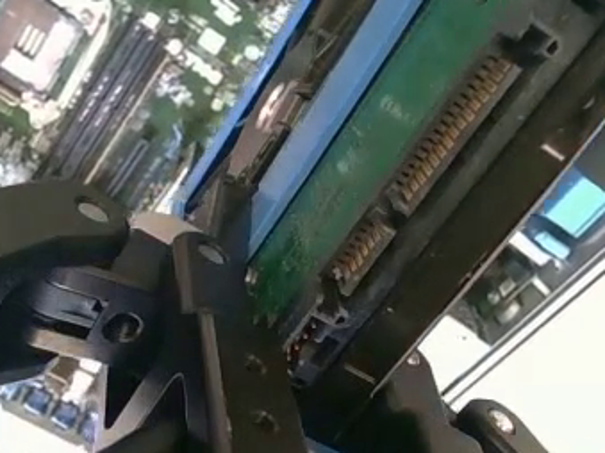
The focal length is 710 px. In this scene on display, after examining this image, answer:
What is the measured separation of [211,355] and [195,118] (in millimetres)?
408

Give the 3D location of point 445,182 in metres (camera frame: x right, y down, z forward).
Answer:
(0.020, -0.006, 0.103)

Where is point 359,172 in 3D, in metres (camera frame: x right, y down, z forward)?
(0.009, -0.009, 0.115)

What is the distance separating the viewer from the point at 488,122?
10.0 centimetres

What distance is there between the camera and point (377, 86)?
0.121m

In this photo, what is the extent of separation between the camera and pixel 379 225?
0.354ft

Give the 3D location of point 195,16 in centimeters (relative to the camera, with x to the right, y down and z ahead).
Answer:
(-6.8, -13.2, 45.1)

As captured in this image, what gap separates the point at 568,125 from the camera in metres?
0.099

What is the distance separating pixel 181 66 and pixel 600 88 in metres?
0.396

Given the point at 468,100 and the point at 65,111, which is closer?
the point at 468,100

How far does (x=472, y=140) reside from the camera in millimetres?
102

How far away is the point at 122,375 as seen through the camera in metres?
0.106

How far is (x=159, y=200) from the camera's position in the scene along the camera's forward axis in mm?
508

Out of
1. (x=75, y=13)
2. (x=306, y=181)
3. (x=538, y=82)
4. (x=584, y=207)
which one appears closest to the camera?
(x=538, y=82)

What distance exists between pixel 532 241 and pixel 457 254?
0.932 feet

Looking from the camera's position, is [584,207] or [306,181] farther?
[584,207]

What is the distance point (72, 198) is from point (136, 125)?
0.389 meters

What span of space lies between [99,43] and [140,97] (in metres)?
0.043

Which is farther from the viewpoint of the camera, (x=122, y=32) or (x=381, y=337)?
(x=122, y=32)

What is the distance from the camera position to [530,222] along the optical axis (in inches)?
14.63

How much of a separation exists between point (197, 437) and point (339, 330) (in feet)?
0.125

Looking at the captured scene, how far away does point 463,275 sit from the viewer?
0.353 feet

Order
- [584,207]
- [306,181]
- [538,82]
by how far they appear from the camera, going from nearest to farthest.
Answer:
[538,82] < [306,181] < [584,207]
